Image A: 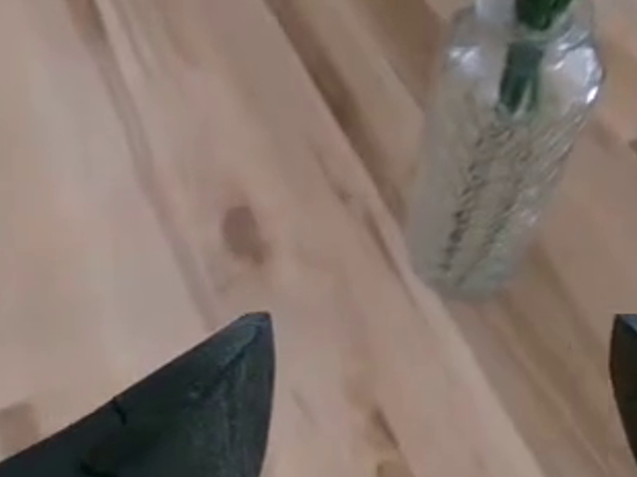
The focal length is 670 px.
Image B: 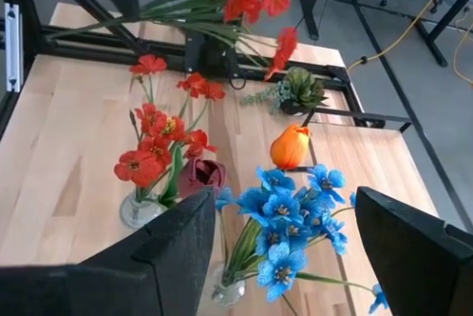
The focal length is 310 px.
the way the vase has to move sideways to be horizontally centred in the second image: right.
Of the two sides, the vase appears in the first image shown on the right.
